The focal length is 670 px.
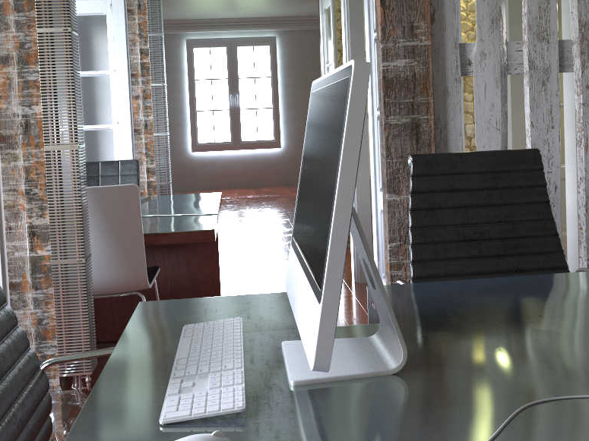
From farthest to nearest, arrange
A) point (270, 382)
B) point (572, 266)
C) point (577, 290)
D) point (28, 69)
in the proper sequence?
point (572, 266), point (28, 69), point (577, 290), point (270, 382)

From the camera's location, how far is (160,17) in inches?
207

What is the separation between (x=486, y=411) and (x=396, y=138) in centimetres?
149

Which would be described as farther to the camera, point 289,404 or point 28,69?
point 28,69

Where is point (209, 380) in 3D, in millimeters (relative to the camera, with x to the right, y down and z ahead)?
(-132, 246, 1071)

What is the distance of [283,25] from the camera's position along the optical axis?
38.3 feet

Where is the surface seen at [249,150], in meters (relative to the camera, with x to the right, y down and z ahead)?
(-0.80, -1.25, 12.00)

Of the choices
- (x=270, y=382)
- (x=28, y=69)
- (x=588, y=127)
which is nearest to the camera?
(x=270, y=382)

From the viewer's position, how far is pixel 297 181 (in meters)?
12.2

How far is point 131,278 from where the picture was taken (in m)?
2.85

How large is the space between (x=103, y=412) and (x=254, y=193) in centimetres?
998

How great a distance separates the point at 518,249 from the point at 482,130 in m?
0.54

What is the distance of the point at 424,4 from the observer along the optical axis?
2.26 m

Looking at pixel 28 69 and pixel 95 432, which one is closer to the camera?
pixel 95 432

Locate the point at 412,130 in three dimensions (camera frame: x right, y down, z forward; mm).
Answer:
(411, -312, 2322)

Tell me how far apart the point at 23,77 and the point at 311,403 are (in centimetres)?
176

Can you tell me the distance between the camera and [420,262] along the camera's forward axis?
2019 millimetres

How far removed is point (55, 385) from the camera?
243 centimetres

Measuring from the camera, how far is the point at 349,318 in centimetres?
393

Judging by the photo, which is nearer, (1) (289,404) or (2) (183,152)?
(1) (289,404)

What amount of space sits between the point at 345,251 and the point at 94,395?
0.47m

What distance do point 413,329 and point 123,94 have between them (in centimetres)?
448

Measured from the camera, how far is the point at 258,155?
1203cm
